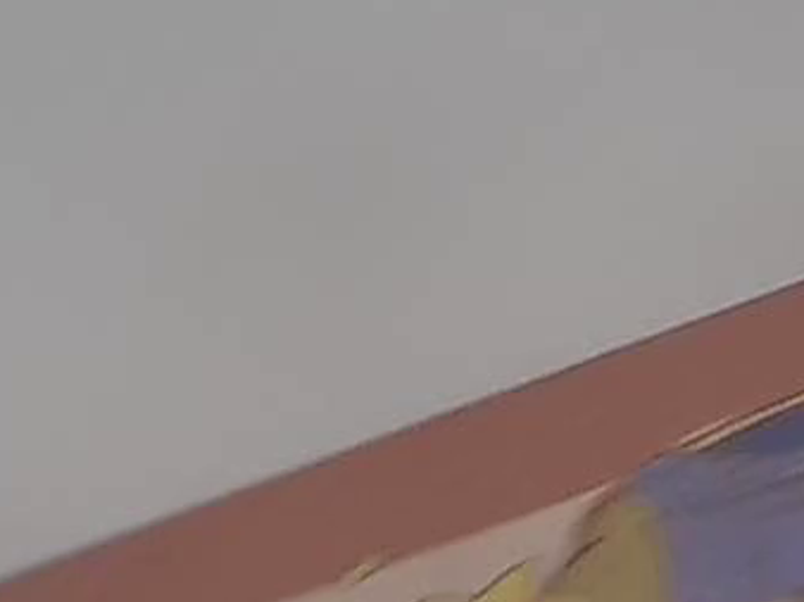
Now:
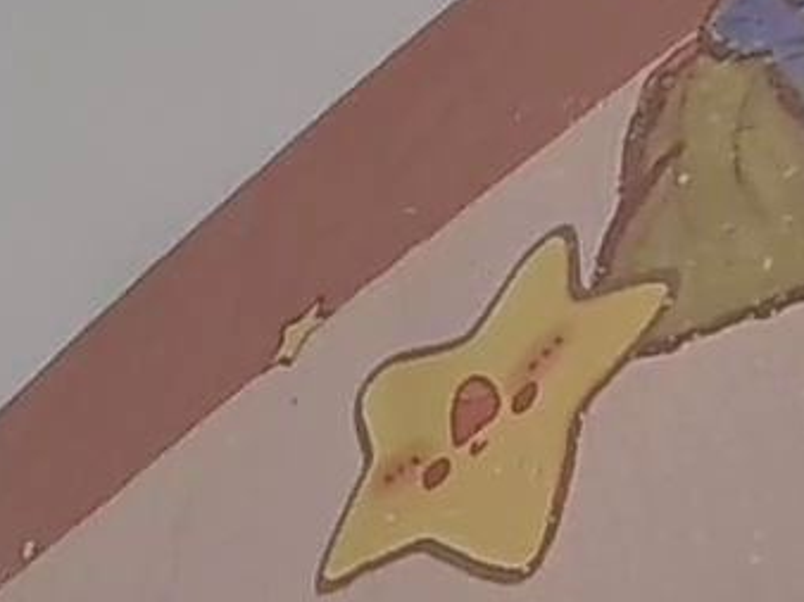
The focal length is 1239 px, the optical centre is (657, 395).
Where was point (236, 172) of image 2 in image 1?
[323, 445]
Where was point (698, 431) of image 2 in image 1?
out of view
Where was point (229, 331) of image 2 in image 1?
[311, 548]
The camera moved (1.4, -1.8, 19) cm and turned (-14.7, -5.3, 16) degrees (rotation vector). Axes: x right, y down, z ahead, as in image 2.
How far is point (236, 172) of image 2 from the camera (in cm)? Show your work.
In image 1: (323, 445)
Lens distortion: too large to triangulate
Depth ≈ 32.7 cm
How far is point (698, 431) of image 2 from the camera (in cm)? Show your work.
In image 1: out of view, so can't triangulate
Depth ≈ 14.3 cm
